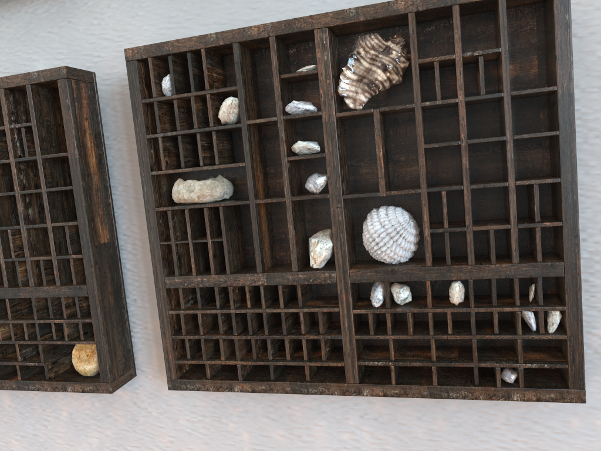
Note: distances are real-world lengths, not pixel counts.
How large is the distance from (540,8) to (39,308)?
2.28 ft

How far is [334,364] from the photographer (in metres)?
0.58

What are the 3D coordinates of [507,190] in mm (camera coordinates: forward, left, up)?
(520, -207, 31)

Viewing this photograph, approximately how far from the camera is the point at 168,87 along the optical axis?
60 cm

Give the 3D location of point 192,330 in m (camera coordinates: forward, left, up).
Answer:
(0.65, 0.13, -0.14)

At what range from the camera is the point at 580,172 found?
55cm

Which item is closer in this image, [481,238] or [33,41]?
[481,238]

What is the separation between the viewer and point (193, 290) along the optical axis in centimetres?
65

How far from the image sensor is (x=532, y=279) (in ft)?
1.80

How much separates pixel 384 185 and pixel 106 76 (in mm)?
414

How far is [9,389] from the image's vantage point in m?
0.72

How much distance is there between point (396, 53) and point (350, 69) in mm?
50

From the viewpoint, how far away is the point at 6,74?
74 cm

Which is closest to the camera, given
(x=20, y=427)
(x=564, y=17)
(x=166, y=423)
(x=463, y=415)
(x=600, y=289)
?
(x=564, y=17)

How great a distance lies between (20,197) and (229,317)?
0.31 metres

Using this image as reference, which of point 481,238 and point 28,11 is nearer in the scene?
point 481,238

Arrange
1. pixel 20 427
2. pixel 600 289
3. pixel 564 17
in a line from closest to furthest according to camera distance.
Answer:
pixel 564 17
pixel 600 289
pixel 20 427

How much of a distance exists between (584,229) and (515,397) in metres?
0.19

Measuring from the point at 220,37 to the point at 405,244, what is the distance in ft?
0.98

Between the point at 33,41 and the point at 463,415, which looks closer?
the point at 463,415

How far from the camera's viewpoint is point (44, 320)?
26.9 inches

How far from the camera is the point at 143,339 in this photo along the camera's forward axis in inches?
28.2

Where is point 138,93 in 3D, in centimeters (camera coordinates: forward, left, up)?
(60, 19, 15)
